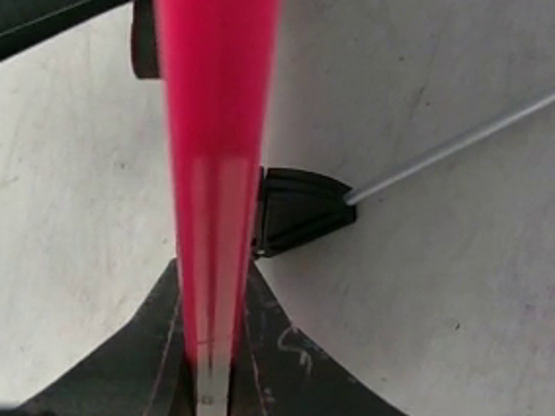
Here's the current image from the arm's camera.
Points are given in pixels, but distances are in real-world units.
Measure the straight-line distance from the point at (96, 4) to the point at (292, 282).
Answer:
around 0.124m
Along the viewing direction, how far away is the point at (292, 282)?
Answer:
around 0.270m
How far apart are the point at (86, 331) and the point at (227, 194) in real space, point to point?
Answer:
around 0.322m
